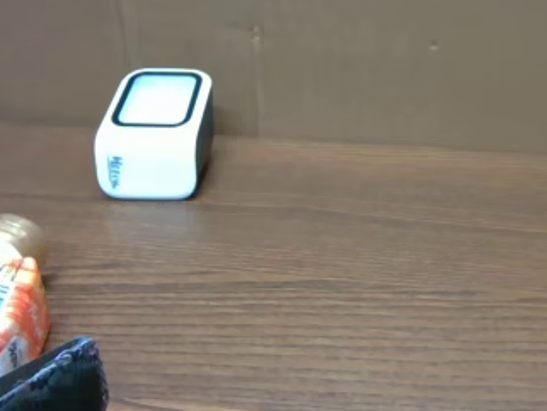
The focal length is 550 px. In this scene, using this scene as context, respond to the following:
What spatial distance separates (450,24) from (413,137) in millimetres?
134

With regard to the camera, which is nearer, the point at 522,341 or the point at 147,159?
the point at 522,341

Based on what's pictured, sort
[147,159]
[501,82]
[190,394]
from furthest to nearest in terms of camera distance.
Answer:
1. [501,82]
2. [147,159]
3. [190,394]

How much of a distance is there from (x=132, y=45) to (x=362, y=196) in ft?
1.061

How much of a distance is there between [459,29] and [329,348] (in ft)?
1.217

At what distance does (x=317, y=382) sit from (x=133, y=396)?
4.08 inches

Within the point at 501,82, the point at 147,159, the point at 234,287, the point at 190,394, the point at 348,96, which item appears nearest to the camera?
the point at 190,394

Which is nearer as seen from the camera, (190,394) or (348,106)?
(190,394)

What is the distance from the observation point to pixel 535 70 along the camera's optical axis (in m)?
0.548

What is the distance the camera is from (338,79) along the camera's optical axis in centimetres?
60.7

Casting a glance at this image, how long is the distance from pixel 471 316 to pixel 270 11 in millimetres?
386

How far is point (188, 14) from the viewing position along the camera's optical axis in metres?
0.612

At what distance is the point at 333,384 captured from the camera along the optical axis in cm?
32.9

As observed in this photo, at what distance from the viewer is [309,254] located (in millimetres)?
444

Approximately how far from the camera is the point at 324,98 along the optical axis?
622mm

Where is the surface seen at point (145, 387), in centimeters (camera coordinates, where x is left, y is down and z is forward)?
(7.1, 10.4, 34.0)

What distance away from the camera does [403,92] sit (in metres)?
0.596

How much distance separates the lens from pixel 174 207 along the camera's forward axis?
52.1cm

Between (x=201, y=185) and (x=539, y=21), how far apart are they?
38.1 cm

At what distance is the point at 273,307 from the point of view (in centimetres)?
39.2

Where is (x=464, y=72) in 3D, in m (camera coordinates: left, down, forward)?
(-0.207, -0.144, 0.568)

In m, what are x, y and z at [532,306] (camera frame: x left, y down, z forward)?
(-0.183, 0.072, 0.372)

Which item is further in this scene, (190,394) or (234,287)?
(234,287)
